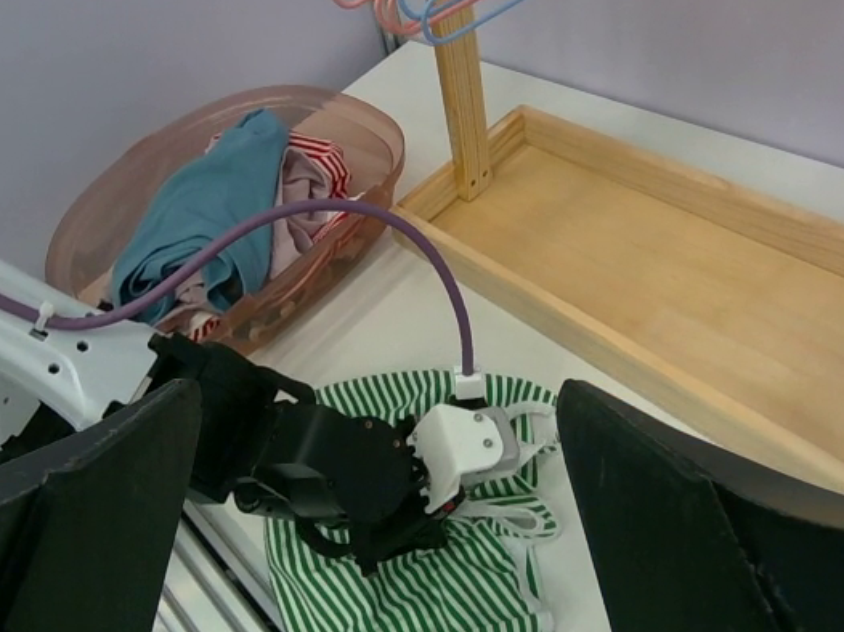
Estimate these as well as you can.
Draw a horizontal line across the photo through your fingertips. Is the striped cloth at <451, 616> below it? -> yes
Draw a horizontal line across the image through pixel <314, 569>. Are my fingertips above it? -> yes
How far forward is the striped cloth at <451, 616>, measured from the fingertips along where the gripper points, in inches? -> ~1.7 in
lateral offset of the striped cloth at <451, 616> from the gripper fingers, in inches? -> 2.0 in to the right
